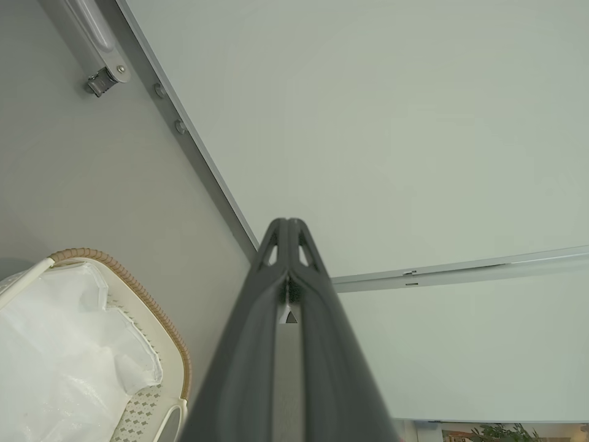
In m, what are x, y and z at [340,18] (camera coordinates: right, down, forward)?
(0.083, -0.359, 0.514)

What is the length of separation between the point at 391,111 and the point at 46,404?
0.722 m

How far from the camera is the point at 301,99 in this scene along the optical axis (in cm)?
61.4

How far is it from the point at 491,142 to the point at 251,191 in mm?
544

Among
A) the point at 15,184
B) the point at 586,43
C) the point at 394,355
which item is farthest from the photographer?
the point at 394,355

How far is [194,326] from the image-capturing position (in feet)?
2.289

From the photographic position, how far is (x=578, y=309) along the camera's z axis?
0.863 metres

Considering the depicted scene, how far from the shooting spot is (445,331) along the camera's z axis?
3.345 feet

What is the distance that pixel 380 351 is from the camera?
1.154 m

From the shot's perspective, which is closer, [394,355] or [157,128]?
[157,128]

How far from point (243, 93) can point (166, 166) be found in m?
0.255

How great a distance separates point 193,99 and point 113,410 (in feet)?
1.970

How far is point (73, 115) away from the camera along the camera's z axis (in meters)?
0.495

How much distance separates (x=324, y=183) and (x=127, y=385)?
1.831ft

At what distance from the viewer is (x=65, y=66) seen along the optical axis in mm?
491

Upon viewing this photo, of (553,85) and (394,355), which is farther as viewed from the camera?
(394,355)

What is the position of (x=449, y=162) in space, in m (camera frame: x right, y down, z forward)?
(0.333, -0.126, 0.651)

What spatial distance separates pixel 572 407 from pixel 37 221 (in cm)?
182.6

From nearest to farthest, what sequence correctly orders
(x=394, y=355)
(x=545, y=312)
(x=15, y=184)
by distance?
(x=15, y=184)
(x=545, y=312)
(x=394, y=355)

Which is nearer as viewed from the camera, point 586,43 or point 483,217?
point 586,43

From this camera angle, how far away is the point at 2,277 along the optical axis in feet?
1.211

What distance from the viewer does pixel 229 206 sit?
3.028 feet

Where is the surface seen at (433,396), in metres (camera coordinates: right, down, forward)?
(0.589, 0.742, 1.296)
